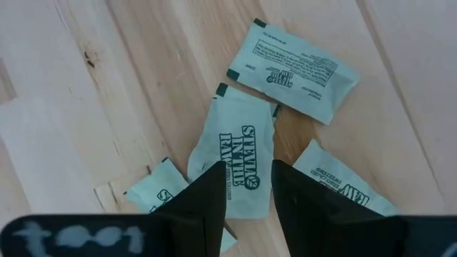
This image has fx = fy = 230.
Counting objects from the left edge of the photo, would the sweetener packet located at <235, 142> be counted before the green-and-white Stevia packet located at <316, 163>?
yes

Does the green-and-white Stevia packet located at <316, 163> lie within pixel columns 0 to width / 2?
no

